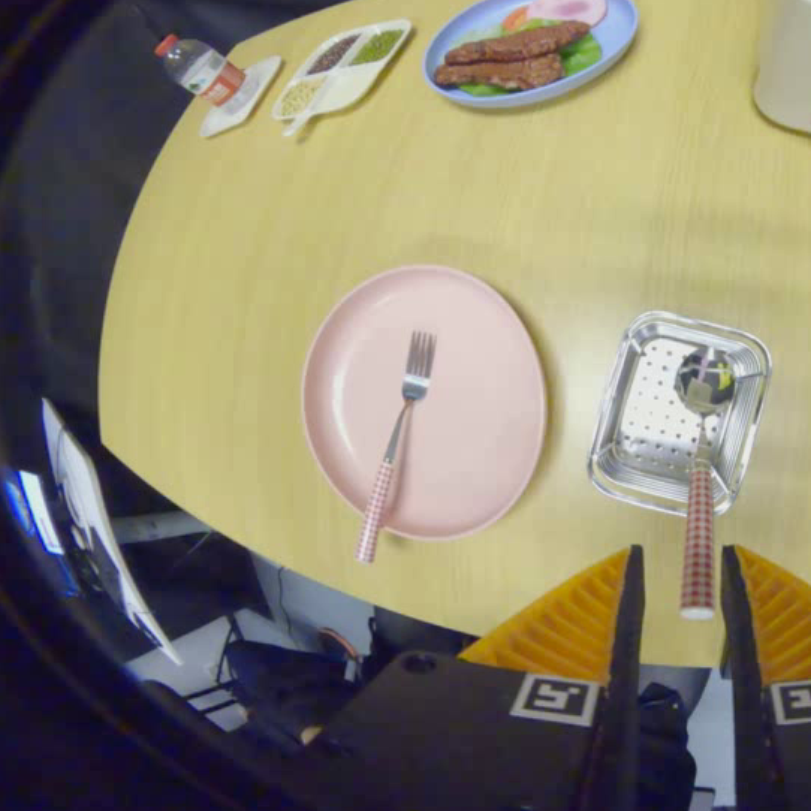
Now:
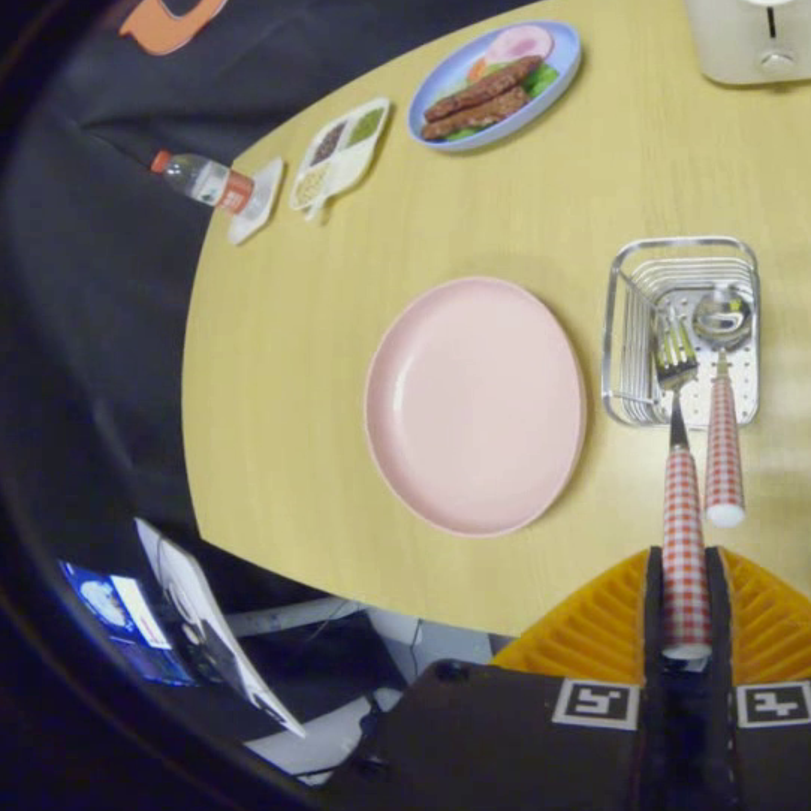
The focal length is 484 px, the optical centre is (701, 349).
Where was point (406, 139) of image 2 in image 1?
[415, 75]
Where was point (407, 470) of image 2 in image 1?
[339, 448]
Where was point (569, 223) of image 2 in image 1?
[566, 227]
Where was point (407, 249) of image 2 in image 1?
[384, 203]
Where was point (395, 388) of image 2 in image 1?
[341, 359]
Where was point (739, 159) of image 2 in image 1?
[761, 207]
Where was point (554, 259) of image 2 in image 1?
[540, 263]
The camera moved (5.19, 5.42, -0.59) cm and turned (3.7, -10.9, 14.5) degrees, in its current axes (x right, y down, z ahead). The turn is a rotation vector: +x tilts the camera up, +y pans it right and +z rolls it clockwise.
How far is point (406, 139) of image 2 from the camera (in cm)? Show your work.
Same point in image 1: (415, 75)
Lens distortion: too large to triangulate
Depth ≈ 42.8 cm
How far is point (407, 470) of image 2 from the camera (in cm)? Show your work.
Same point in image 1: (339, 448)
Lens distortion: too large to triangulate
Depth ≈ 33.0 cm
